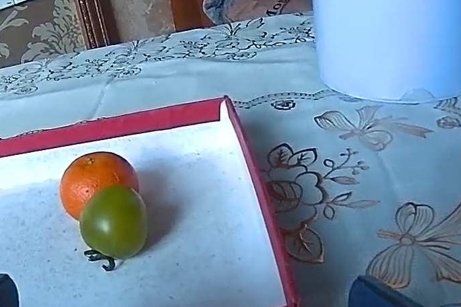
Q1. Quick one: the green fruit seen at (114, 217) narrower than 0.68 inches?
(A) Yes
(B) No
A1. (B)

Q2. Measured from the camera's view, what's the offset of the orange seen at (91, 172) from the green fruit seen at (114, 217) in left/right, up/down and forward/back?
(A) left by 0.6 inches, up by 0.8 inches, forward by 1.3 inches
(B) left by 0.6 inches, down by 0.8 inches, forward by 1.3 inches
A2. (A)

